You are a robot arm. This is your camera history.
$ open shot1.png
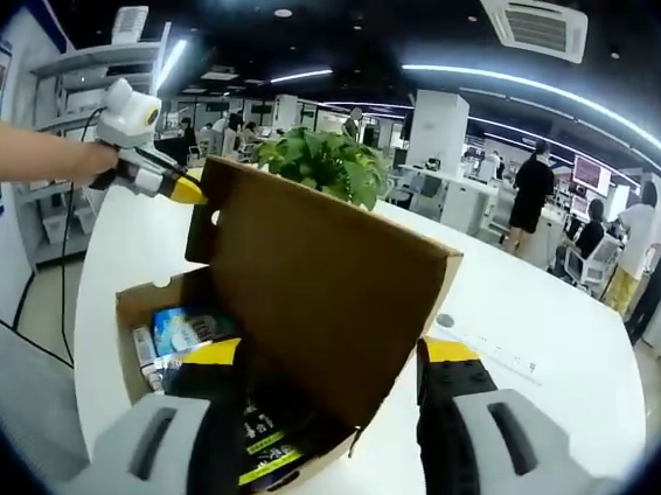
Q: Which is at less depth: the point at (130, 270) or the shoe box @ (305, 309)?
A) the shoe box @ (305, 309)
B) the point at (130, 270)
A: A) the shoe box @ (305, 309)
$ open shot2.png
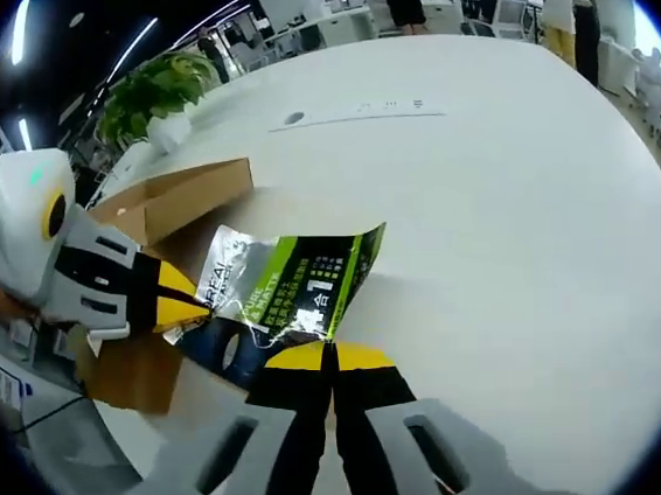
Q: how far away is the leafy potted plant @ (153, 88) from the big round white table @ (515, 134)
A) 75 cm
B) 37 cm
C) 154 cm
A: A) 75 cm
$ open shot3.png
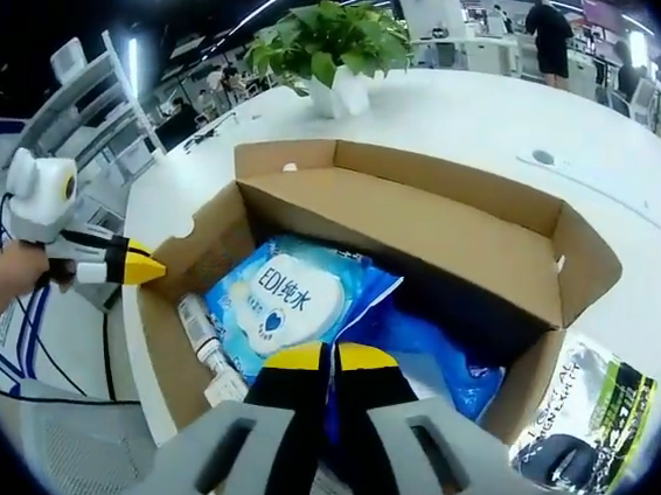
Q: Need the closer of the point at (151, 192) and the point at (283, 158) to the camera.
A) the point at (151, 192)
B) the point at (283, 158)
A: B) the point at (283, 158)
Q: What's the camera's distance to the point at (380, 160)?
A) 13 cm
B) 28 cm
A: B) 28 cm
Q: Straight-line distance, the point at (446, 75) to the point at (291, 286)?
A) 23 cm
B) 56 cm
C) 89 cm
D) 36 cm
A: C) 89 cm
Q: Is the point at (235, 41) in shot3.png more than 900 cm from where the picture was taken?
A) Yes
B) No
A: B) No
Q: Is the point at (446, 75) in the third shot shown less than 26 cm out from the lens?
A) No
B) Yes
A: A) No
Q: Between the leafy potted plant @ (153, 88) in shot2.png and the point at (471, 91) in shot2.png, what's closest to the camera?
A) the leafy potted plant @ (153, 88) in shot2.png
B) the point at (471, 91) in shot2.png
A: B) the point at (471, 91) in shot2.png
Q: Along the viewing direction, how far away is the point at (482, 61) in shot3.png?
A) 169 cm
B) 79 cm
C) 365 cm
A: A) 169 cm
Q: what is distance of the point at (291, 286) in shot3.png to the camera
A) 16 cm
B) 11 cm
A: A) 16 cm
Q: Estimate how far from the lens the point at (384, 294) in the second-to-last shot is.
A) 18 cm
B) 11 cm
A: A) 18 cm
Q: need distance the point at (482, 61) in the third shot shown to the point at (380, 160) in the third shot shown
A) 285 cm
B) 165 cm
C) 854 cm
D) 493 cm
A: A) 285 cm
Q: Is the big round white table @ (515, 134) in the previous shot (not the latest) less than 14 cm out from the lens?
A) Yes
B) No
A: B) No
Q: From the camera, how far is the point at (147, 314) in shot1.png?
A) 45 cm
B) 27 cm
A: B) 27 cm
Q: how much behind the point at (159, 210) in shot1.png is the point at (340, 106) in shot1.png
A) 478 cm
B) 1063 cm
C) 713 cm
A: A) 478 cm
